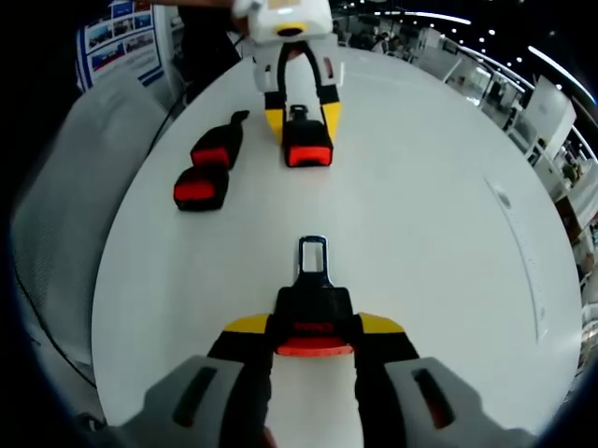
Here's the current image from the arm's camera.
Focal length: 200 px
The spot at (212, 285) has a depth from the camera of 13.9 centimeters.
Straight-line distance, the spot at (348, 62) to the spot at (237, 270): 89.2 centimeters.
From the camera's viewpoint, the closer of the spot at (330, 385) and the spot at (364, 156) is the spot at (330, 385).
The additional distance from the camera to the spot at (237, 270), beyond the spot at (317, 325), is 4.2 centimeters.
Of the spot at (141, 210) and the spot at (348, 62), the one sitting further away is the spot at (348, 62).
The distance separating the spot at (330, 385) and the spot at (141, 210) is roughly 25.8 centimeters.
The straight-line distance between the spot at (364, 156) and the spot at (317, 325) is 20.0 centimeters.
